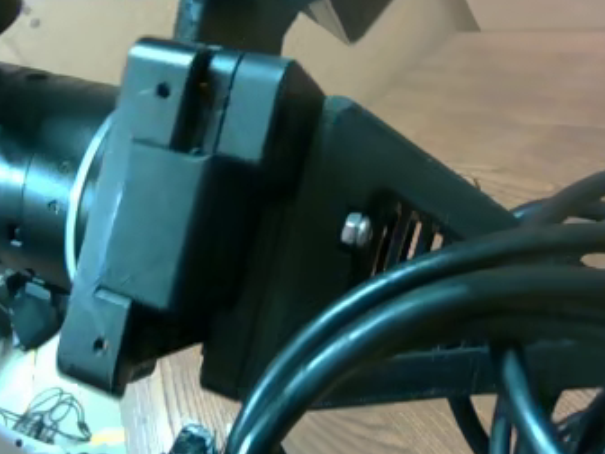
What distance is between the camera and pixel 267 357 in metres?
0.12

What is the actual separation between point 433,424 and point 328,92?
0.69m

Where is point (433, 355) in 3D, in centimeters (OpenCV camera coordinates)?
(2.6, 2.6, 12.0)

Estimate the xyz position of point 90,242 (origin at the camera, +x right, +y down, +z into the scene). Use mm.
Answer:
(-36, 3, 98)

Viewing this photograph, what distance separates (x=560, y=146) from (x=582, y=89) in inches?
4.21

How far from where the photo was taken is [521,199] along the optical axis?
633 millimetres

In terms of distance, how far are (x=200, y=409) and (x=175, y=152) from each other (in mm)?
616

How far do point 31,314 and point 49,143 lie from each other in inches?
141.46

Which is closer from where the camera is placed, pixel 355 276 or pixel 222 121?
pixel 222 121

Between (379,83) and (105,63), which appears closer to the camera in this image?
(105,63)

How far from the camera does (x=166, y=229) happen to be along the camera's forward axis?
0.10m

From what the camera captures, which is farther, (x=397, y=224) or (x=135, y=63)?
(x=397, y=224)

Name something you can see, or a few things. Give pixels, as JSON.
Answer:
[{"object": "strand", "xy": [269, 409]}]

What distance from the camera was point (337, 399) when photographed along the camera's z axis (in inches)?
4.65

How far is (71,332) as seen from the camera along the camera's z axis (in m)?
0.10

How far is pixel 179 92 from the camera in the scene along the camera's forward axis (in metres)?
0.10

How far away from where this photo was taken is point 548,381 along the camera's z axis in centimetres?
12.0

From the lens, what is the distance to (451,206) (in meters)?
0.12
